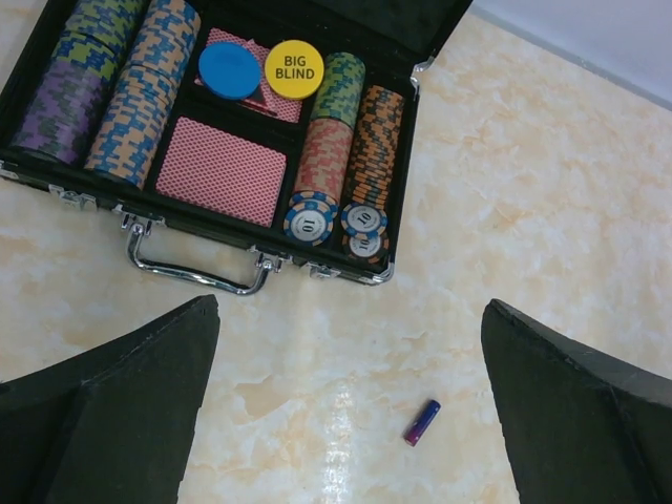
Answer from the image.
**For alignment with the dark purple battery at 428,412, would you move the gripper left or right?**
Right

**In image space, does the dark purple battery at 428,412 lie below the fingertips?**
Yes

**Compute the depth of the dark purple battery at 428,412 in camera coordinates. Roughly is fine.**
Roughly 15 in

